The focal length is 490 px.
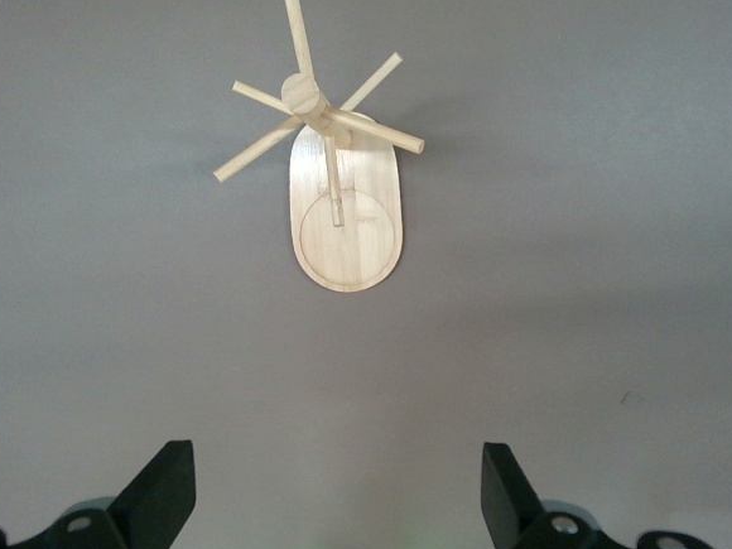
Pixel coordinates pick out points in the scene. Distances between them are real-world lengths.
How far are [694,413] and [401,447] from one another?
39.2 centimetres

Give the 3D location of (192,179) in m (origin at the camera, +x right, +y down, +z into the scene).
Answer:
(-0.216, -0.118, 0.613)

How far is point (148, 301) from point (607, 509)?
0.689 metres

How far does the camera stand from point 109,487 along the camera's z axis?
69.4cm

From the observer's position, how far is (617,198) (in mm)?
595

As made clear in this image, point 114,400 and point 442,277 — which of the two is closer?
point 442,277

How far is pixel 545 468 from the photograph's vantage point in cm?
66.0

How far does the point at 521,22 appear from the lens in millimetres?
567

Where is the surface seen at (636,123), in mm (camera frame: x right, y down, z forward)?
(322, -180, 579)

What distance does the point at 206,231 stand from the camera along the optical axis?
0.624 m

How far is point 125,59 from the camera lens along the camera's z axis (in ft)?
1.942

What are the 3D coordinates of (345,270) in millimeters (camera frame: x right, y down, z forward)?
(-26, -4, 614)

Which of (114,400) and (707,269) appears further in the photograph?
(114,400)

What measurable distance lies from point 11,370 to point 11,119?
1.095 ft

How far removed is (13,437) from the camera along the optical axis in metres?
0.686

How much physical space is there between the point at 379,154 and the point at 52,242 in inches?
17.26

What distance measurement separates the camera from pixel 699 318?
61.5 centimetres

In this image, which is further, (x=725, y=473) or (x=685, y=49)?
(x=725, y=473)

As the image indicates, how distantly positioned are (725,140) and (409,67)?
0.385m

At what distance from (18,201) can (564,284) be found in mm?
706

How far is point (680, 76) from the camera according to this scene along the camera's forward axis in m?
0.569

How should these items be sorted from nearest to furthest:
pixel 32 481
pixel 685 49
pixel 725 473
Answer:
pixel 685 49 < pixel 725 473 < pixel 32 481

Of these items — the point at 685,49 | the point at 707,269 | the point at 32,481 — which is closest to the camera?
the point at 685,49
